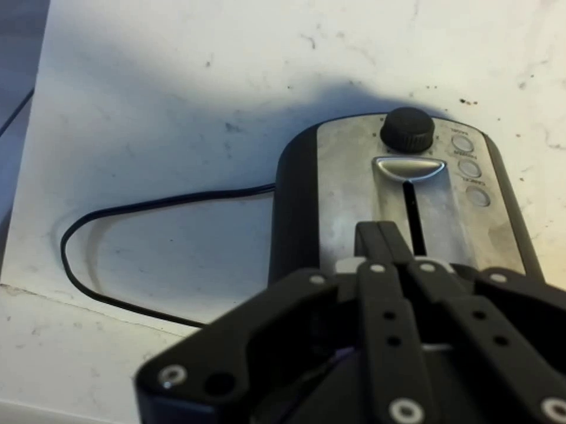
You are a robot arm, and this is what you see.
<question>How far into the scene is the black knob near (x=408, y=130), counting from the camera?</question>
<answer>22.7cm</answer>
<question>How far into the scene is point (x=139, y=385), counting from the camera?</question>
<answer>8.4cm</answer>
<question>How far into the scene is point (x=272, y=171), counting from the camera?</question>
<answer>32.2cm</answer>
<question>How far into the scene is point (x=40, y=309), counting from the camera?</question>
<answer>48.2cm</answer>
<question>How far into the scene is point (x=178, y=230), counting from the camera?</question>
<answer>38.5cm</answer>
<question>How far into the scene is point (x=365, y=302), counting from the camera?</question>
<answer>10.2cm</answer>
